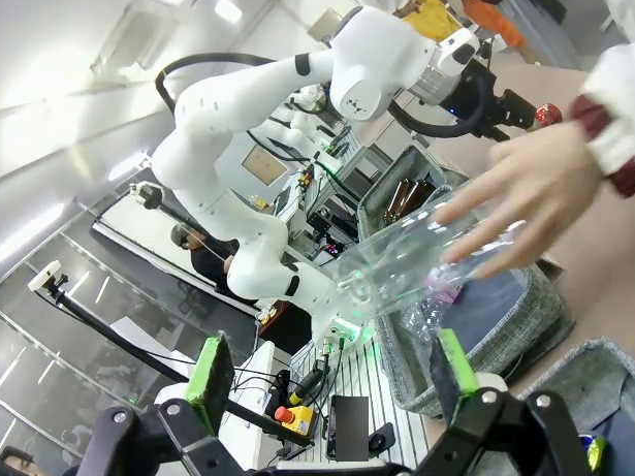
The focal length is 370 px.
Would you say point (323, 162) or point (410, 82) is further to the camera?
point (323, 162)

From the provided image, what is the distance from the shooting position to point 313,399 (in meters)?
0.958

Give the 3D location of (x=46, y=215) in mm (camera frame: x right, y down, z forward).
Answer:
(-2572, -226, 2924)

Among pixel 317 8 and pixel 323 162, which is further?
pixel 317 8

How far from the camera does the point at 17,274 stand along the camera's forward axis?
3018 mm

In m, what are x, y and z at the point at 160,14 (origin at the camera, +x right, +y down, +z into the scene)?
(-1.231, -1.750, 2.406)

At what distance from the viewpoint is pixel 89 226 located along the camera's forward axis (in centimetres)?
401.8

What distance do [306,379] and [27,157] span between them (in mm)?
2504

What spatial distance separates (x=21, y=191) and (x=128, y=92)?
4.257ft

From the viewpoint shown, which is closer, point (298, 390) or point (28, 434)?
point (298, 390)

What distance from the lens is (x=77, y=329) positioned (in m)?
3.269

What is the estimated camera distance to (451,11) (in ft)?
7.250

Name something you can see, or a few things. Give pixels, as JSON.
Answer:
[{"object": "clear plastic bottle", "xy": [413, 257]}]

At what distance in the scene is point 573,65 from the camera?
6.030 feet

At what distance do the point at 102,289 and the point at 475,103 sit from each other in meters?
4.323

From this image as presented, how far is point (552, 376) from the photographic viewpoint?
0.840 ft

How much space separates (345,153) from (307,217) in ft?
1.612

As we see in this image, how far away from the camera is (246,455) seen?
0.875 meters
